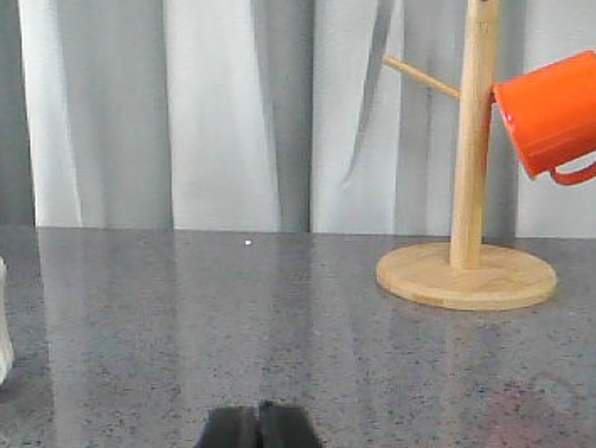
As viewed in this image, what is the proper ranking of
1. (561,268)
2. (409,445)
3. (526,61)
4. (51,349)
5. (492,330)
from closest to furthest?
(409,445) → (51,349) → (492,330) → (561,268) → (526,61)

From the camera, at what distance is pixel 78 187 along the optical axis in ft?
2.564

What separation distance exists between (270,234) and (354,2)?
215mm

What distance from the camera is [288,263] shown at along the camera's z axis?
679 millimetres

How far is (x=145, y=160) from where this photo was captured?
0.798 meters

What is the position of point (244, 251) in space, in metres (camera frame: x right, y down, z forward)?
(-0.046, 0.024, 0.710)

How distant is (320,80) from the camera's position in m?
0.743

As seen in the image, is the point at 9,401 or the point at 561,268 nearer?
the point at 9,401

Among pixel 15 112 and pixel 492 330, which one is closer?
pixel 492 330

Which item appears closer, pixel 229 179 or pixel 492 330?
pixel 492 330

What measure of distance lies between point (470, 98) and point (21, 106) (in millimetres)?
439

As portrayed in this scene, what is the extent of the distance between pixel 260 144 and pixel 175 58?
0.353 feet

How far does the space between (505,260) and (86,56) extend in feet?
1.353

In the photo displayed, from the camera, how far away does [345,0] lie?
0.715 m

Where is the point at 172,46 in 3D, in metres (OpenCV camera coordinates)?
(-0.113, -0.159, 0.749)

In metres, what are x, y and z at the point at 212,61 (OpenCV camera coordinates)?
(-0.076, -0.144, 0.743)

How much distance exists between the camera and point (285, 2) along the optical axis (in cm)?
74.6

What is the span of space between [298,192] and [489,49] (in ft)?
0.843

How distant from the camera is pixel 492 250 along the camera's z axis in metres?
0.676

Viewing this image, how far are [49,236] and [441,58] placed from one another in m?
0.387

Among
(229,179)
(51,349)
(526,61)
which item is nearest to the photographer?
(51,349)

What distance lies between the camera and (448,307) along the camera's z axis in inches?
22.85

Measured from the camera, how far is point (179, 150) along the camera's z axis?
2.542 ft
